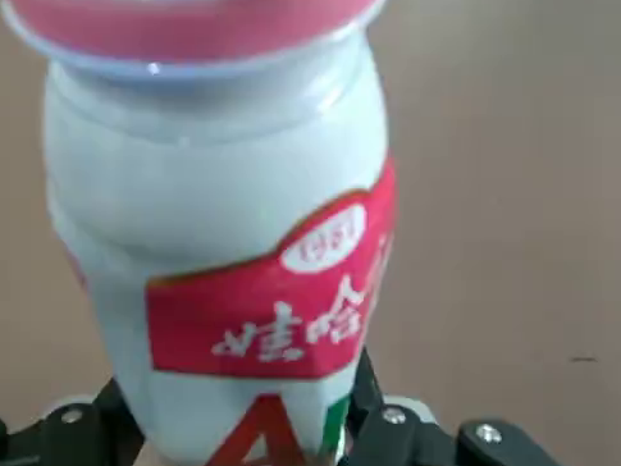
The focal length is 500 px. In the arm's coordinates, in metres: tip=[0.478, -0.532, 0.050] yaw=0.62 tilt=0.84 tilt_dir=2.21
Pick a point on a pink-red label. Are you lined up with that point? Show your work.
Pink-red label: at (277, 301)
Spot straight below the gripper: (262, 419)
Gap right in the image ~ 0.012 m
Gap up in the image ~ -0.031 m (as if seen from straight overhead; perspective puts the point's pixel above the landing spot)
Image right, in the arm's axes = (cos(yaw), sin(yaw)) = (cos(0.62), sin(0.62)) = (0.814, 0.581)
Image up, in the arm's axes = (-sin(yaw), cos(yaw)) = (-0.581, 0.814)
Move = gap right * image right + gap up * image up = 0.012 * (0.814, 0.581) + (-0.031) * (-0.581, 0.814) = (0.028, -0.018) m
Target = tip + move = (0.478, -0.532) + (0.028, -0.018) = (0.506, -0.550) m
Distance to move = sqrt(0.028**2 + (-0.018)**2) = 0.033 m
Lined up (within 0.02 m)? 0.033 >= 0.02, so no
